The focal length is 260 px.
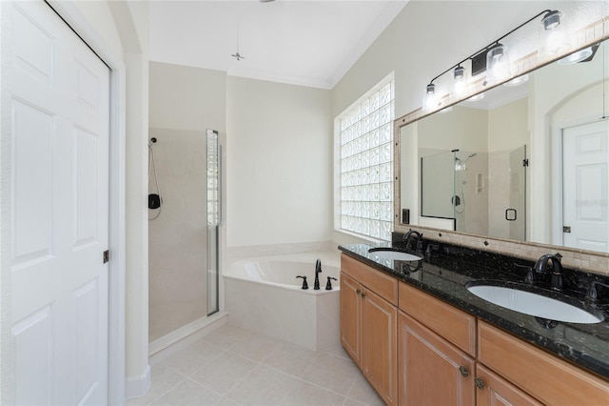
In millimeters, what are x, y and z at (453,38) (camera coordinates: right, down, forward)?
(970, -1069, 1676)

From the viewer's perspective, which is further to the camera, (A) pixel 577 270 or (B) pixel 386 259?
(B) pixel 386 259

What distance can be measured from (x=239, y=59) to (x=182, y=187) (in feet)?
5.18

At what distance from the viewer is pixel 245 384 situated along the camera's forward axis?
1794 millimetres

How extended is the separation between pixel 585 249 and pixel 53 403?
7.54ft

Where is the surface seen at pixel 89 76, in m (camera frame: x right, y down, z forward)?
(-1.11, -0.65, 1.33)

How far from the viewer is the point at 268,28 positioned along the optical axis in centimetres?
253

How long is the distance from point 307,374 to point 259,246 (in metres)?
1.82

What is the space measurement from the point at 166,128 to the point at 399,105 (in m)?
2.46

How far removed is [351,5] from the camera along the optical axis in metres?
2.23

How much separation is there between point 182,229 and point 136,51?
1730mm

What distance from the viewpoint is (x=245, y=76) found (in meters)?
3.37

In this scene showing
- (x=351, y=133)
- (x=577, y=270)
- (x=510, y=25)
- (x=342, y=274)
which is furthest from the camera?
(x=351, y=133)

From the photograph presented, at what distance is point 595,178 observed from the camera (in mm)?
1024

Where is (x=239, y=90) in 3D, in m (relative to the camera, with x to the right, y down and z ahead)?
(-0.85, -1.48, 3.37)

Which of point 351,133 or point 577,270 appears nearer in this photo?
point 577,270

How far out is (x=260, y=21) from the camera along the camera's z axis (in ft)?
7.98

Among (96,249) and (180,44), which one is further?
(180,44)

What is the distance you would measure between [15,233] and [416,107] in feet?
7.75

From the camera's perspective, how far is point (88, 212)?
134 centimetres

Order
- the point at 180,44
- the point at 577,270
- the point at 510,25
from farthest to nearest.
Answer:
the point at 180,44 > the point at 510,25 > the point at 577,270

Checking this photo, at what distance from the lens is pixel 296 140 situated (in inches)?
143

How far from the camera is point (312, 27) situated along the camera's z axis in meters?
2.51
